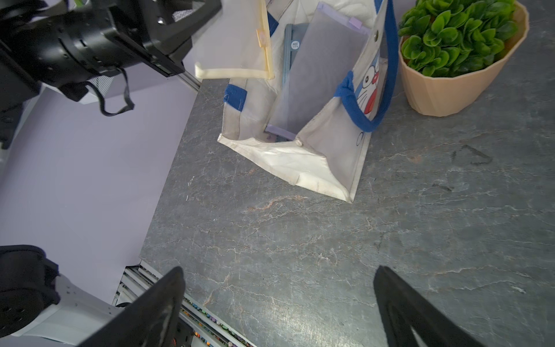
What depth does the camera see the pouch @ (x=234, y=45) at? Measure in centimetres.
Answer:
Seen from the camera, the pouch @ (x=234, y=45) lies at a depth of 21.5 cm.
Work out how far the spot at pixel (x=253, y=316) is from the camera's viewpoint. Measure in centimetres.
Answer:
From the viewpoint of this photo, the spot at pixel (x=253, y=316) is 41.7 cm away.
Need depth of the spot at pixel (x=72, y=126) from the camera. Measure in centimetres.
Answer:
The distance from the camera to the spot at pixel (x=72, y=126) is 56.2 cm.
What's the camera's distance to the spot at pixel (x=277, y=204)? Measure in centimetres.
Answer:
Relative to the camera, the spot at pixel (x=277, y=204) sits at a depth of 47.0 cm.
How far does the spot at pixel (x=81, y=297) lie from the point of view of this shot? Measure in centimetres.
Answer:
From the lens, the spot at pixel (x=81, y=297) is about 32.5 cm away.
